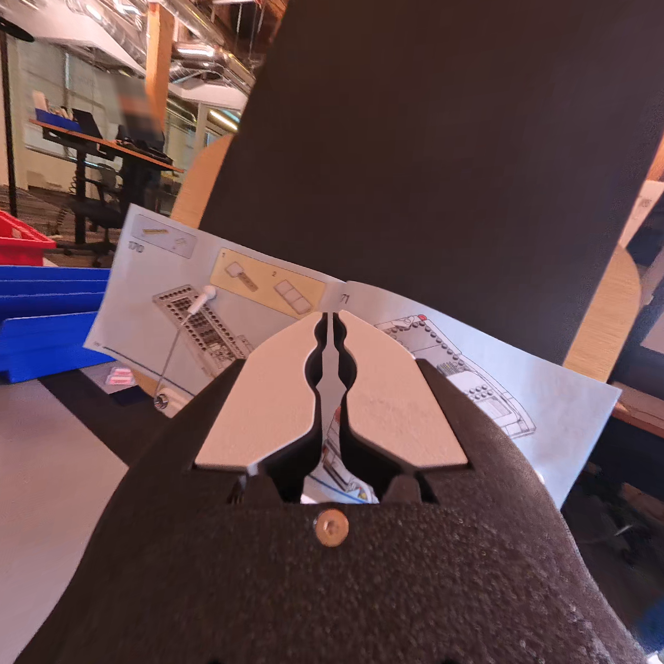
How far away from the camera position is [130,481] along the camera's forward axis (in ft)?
0.198

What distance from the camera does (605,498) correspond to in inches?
60.72

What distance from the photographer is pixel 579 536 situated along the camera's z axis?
1.428 meters

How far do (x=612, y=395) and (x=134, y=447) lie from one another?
0.463 meters

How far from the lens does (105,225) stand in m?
2.817

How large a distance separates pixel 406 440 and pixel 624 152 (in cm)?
23.5

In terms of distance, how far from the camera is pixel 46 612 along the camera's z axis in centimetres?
20.5

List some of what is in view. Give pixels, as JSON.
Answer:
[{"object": "red bin", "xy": [21, 237]}]

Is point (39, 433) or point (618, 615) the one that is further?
point (618, 615)

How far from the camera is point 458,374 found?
16.9 cm

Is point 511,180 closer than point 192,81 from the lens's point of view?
Yes

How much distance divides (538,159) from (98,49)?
679.4 cm

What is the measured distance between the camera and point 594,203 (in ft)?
0.566

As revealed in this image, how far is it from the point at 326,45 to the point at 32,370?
1.723ft

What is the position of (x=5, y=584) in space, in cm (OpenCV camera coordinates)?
(-24.8, 19.1, 21.1)

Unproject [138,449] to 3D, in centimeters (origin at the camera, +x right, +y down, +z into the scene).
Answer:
(-23.9, 14.5, 34.5)

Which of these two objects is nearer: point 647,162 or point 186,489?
point 186,489

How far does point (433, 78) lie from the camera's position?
0.197m
